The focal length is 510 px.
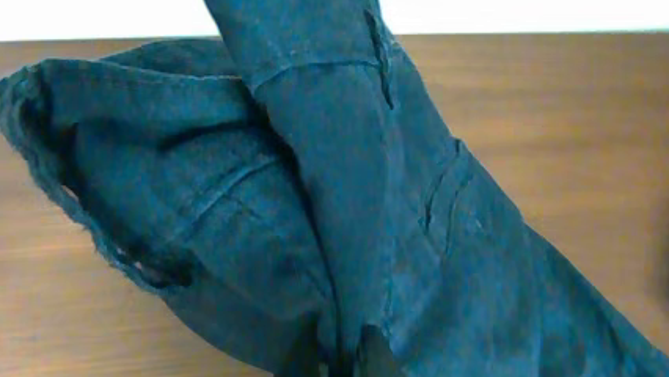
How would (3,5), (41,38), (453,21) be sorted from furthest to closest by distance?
(453,21) > (41,38) > (3,5)

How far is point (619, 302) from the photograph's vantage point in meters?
0.315

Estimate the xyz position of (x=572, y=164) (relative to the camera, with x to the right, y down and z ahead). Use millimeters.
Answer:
(165, -17, 351)

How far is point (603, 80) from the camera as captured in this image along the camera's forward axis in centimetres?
38.5

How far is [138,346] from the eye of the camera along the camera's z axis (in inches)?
10.76

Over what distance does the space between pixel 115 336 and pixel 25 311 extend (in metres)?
0.050

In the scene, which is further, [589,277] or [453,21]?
[453,21]

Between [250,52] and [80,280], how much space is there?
211 millimetres

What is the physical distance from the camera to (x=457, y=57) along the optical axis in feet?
1.230

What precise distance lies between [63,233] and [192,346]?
9.9cm

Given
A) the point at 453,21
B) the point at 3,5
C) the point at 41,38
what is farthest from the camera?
the point at 453,21

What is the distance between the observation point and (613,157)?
14.07 inches

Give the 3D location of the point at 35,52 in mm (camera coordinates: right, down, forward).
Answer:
(-198, -90, 333)

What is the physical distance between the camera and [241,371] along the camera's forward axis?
0.275 meters

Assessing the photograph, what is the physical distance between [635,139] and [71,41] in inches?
15.88

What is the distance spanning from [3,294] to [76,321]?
0.042 m

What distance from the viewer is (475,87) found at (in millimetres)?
367

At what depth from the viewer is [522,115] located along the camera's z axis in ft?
1.189

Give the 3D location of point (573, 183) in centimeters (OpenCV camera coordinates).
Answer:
(16.3, -0.4, 34.5)

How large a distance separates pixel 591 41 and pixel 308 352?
0.407 metres

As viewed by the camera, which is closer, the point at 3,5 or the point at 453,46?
the point at 3,5

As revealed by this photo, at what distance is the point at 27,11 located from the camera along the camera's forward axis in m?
0.316
